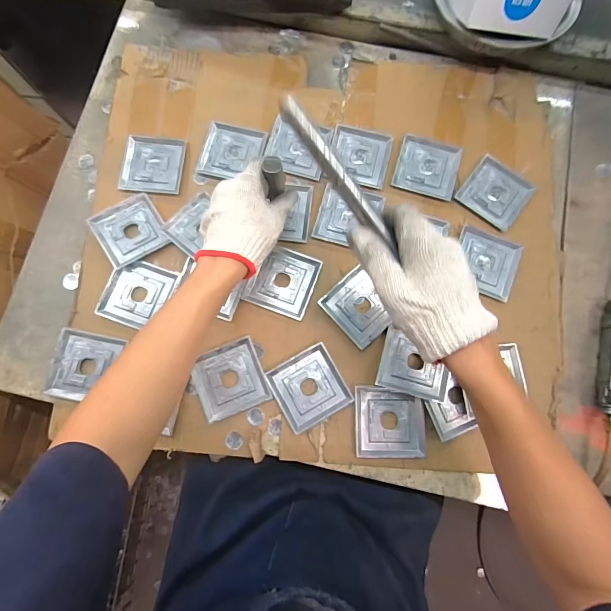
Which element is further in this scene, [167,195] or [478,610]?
[478,610]

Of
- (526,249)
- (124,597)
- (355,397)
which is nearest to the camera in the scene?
(355,397)

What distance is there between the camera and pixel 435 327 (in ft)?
0.91

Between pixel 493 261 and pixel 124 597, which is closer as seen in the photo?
pixel 493 261

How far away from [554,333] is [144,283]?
0.57 metres

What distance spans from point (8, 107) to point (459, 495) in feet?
2.90

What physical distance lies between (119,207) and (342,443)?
0.46 meters

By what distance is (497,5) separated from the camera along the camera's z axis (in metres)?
0.47

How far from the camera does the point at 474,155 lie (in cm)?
53.0

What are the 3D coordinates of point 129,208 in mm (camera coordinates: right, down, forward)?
(-256, -140, 509)

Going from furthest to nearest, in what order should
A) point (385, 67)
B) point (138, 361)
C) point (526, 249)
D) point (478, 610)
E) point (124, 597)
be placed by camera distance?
1. point (478, 610)
2. point (124, 597)
3. point (385, 67)
4. point (526, 249)
5. point (138, 361)

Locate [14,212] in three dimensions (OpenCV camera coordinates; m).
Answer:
(-0.515, -0.164, 0.620)

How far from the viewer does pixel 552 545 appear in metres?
0.29

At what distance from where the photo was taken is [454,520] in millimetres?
1074

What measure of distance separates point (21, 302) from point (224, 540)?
42.1 cm

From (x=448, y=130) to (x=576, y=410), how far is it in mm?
438

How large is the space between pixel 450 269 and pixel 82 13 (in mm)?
1388

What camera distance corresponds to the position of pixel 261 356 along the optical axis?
18.54 inches

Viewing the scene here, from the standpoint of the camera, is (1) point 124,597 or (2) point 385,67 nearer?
(2) point 385,67

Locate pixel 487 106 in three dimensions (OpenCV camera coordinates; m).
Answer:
(0.286, -0.313, 0.551)

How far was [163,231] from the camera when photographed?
502 mm

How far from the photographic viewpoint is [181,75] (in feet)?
1.82

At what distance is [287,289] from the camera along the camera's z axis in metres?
0.49
